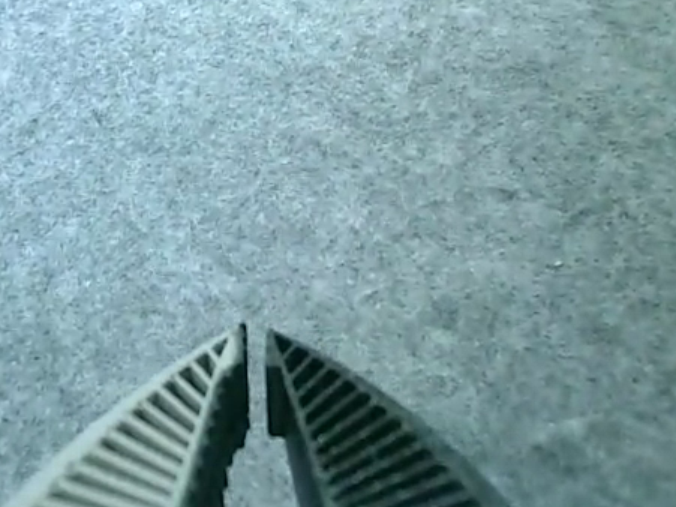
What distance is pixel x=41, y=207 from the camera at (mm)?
Approximately 242 mm

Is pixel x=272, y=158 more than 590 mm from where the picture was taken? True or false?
False

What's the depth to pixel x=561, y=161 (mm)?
Approximately 220 mm

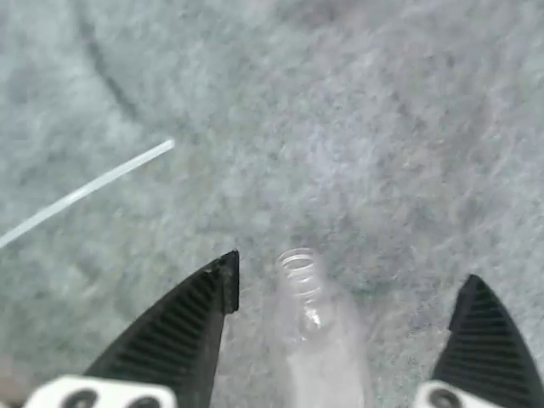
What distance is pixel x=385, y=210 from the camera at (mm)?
Approximately 182 mm

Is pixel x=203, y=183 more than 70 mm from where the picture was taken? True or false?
True

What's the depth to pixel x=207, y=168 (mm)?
Approximately 162 mm

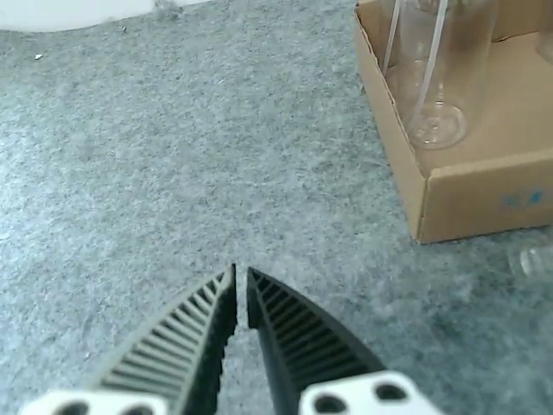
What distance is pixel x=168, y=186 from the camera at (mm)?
Approximately 266 mm

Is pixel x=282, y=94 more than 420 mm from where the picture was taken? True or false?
False

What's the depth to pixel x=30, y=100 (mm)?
Approximately 378 mm

